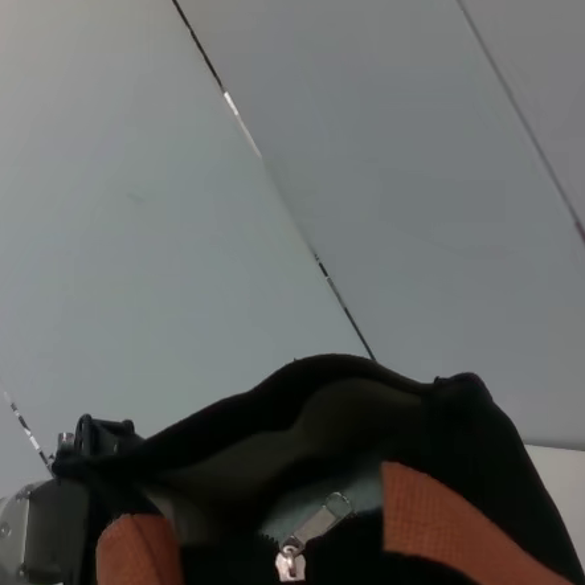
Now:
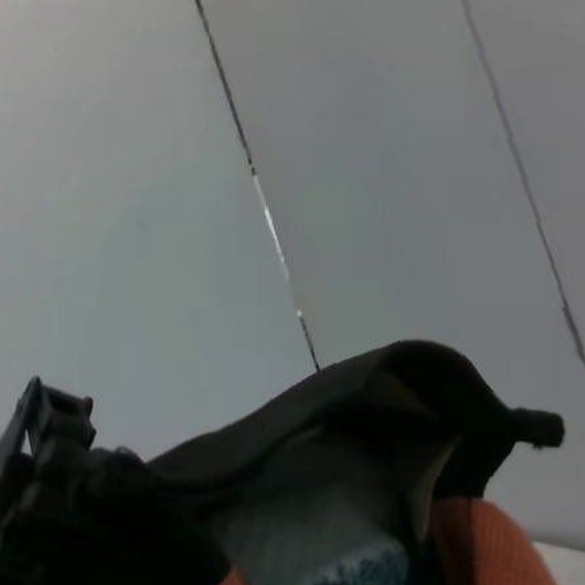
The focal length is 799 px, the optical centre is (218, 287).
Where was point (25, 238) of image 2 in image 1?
[20, 224]
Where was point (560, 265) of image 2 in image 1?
[564, 179]
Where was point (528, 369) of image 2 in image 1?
[545, 285]
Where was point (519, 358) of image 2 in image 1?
[534, 274]
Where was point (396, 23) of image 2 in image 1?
out of view
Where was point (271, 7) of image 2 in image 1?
out of view
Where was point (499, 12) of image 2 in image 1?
out of view
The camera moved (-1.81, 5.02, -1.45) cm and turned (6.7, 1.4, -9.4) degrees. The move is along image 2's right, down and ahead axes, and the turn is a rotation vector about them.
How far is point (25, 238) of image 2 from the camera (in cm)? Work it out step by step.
In image 1: (20, 224)
Lens distortion: small
Without the rotation = (20, 224) rotated by (-6.7, -1.4, 9.4) degrees = (6, 284)
Disparity in y = 284 − 238 = 46 px
Pixels from centre = 284 − 287 = -3 px
Depth = (focal length × move down − pixels from centre × move ahead) ÷ disparity = (799 × 5.02 − (-3) × (-1.45)) ÷ 46 = (4010.98 − 4.35) ÷ 46 = 4006.63 ÷ 46 = 87.1 cm
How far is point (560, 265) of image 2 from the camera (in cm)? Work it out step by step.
In image 1: (564, 179)
Lens distortion: small
Without the rotation = (564, 179) rotated by (-6.7, -1.4, 9.4) degrees = (545, 329)
Disparity in y = 329 − 265 = 64 px
Pixels from centre = 329 − 287 = 42 px
Depth = (focal length × move down − pixels from centre × move ahead) ÷ disparity = (799 × 5.02 − 42 × (-1.45)) ÷ 64 = (4010.98 − (-60.9)) ÷ 64 = 4071.88 ÷ 64 = 63.6 cm
